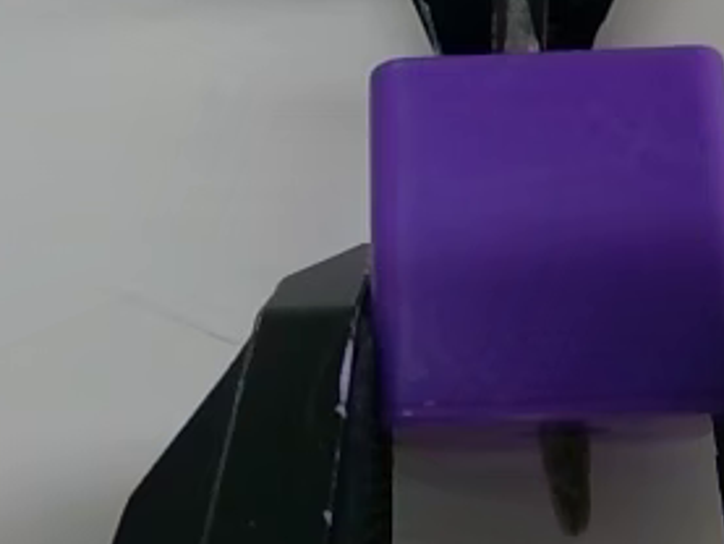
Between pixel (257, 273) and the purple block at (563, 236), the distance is 3.8 cm.
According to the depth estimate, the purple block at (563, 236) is 7.5 cm from the camera.
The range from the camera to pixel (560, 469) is 9.2 cm.
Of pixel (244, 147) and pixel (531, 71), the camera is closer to pixel (531, 71).
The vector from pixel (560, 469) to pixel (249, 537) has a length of 3.9 cm.
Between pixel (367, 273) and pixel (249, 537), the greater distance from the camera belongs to pixel (367, 273).
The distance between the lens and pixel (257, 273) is 10.3 cm.
